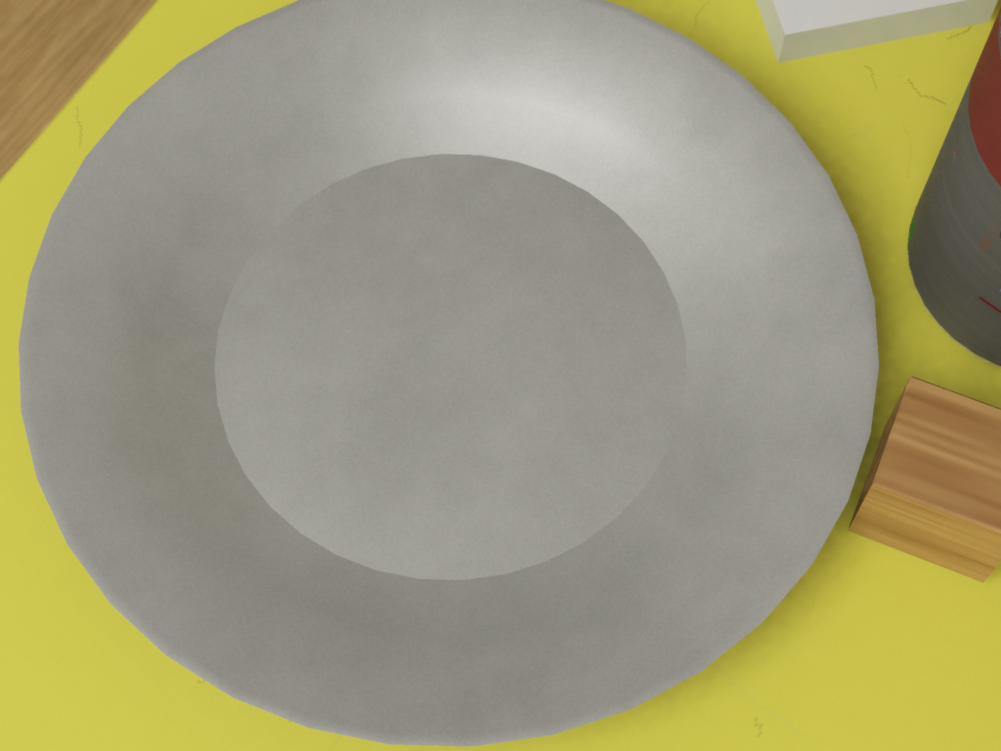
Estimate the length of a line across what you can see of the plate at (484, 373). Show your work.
True span ~ 22.3 cm
Edges: (20, 373), (877, 373)
Apparent span = 877 - 20 = 857 px
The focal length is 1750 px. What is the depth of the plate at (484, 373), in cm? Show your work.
Depth = focal length * true span / apparent span = 1750 * 22.3 / 857 = 45.5 cm
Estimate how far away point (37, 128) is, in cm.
153.4
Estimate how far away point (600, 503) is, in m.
0.463
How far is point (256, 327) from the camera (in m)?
0.484
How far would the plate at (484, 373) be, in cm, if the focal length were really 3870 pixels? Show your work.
Depth = focal length * true span / apparent span = 3870 * 22.3 / 857 = 100.7 cm
